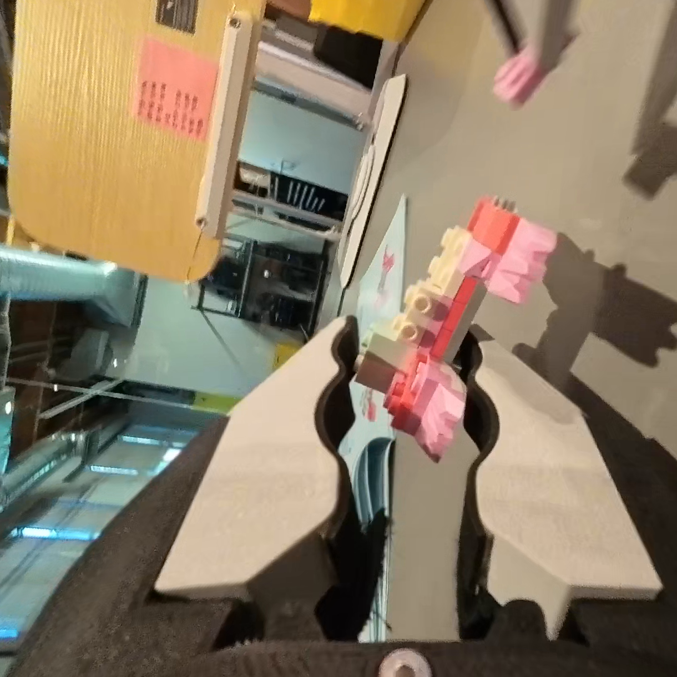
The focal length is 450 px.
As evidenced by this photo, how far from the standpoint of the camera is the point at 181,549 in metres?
0.070

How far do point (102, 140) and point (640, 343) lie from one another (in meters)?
0.583

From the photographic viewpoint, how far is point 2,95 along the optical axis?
3.350 meters

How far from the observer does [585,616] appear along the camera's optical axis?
0.173 feet

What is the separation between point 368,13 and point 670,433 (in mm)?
533

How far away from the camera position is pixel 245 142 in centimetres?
468.5

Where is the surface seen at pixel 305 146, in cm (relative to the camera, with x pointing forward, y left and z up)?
(457.3, 23.8, 180.7)

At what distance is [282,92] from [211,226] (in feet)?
13.337

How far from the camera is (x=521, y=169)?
0.180 m

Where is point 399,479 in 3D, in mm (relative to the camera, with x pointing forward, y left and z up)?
(238, -36, -78)

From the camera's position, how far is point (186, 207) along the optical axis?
21.31 inches

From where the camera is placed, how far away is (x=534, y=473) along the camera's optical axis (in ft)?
0.245

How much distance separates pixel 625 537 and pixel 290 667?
0.052 metres

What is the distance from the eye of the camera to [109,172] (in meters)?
0.550

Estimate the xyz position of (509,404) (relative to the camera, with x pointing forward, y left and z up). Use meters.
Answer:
(0.092, -0.038, -0.015)

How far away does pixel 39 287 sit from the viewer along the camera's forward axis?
15.470 feet
